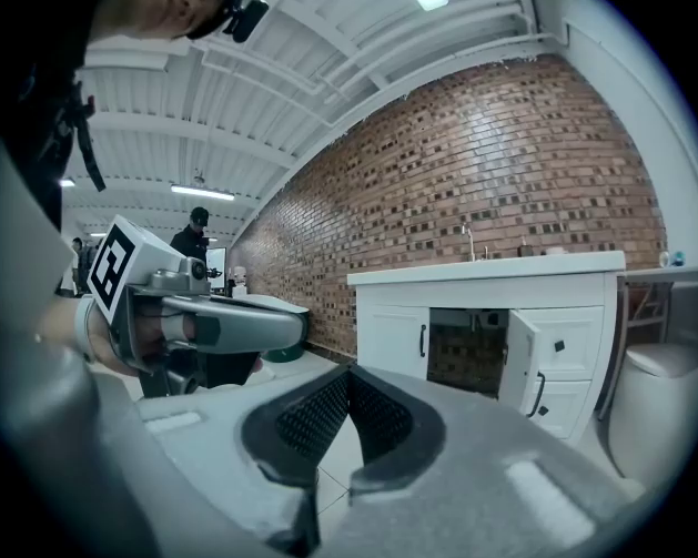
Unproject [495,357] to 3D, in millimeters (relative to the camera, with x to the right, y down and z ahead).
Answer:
(799, 432, 690)

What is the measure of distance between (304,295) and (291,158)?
2225mm

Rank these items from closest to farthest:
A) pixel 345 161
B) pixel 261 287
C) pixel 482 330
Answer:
1. pixel 482 330
2. pixel 345 161
3. pixel 261 287

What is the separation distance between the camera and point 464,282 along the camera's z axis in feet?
1.57

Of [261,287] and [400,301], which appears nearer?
[400,301]

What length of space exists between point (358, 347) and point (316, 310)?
1046 mm

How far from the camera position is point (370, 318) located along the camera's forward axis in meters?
0.74

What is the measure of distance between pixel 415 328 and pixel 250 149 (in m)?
2.90

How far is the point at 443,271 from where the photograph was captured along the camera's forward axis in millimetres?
493

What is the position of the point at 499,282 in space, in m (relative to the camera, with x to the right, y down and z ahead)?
(0.453, 0.010, 0.402)

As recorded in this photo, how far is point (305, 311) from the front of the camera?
5.753ft

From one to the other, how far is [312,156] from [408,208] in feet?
5.57

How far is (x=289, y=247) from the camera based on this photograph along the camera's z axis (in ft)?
7.20

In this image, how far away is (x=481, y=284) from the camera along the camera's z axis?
442 millimetres

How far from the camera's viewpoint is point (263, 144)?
1.92 m

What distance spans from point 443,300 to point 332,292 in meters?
1.17

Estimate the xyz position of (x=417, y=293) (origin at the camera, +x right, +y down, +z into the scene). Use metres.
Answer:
(0.255, 0.053, 0.593)

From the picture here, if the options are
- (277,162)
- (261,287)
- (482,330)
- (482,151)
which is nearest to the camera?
(482,330)

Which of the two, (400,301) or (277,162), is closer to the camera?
(400,301)

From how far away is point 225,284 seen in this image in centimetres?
302.0

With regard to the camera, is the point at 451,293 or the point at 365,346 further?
the point at 365,346

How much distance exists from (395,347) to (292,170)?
282.4 centimetres

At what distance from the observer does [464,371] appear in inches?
31.49
